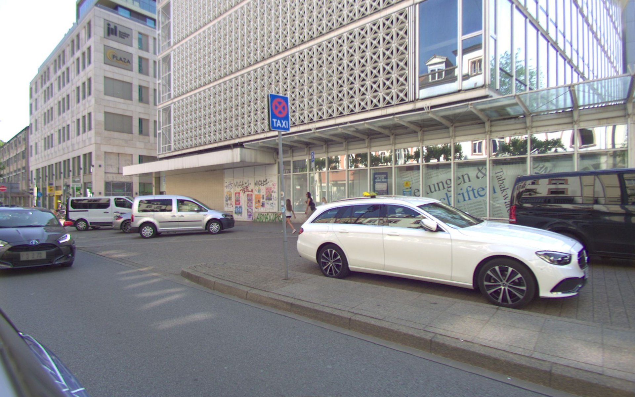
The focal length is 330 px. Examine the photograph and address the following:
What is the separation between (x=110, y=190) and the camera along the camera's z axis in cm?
4192

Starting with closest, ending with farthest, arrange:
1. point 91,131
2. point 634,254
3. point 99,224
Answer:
point 634,254, point 99,224, point 91,131

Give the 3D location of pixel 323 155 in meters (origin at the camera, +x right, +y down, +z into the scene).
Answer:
(0.59, -2.19, 17.79)

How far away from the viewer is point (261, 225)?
715 inches

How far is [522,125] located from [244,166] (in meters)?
15.9

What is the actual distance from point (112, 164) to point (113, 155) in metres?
1.14

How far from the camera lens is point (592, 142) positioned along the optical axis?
12222 millimetres

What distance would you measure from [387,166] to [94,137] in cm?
3973

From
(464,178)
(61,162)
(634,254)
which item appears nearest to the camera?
(634,254)

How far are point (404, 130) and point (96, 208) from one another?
57.9 ft

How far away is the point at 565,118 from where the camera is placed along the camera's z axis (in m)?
11.0

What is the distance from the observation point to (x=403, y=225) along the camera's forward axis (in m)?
5.34

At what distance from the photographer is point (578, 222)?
630 cm

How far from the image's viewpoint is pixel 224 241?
1197cm

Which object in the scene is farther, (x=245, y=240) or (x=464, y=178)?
(x=464, y=178)

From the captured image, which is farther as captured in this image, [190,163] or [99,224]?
[190,163]

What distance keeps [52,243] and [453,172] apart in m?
13.3

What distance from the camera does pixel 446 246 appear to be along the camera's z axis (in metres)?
4.82

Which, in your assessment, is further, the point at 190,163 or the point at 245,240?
the point at 190,163

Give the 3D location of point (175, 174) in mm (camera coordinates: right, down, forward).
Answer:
(-11664, -1885, 28112)

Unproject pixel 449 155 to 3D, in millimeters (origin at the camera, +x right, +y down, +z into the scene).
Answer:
(6578, -1934, 15856)

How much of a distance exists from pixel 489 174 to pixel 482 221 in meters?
8.35

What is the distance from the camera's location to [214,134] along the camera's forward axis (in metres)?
22.8
